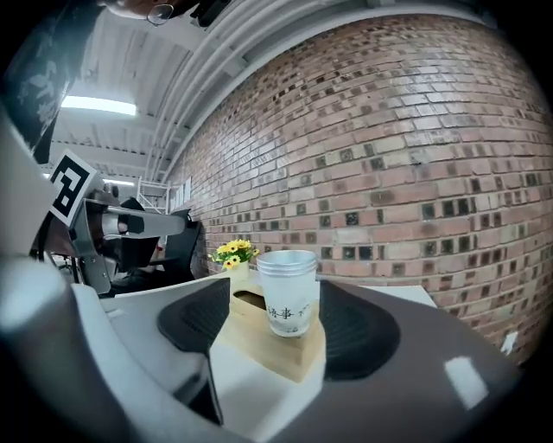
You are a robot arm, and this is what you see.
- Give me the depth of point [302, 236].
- 20.1 inches, roughly.
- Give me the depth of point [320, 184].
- 18.7 inches, roughly.
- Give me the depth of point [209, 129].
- 45.4 inches, roughly.
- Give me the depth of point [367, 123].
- 14.1 inches, roughly.
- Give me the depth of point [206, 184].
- 41.5 inches, roughly.
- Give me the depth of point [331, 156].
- 17.6 inches, roughly.
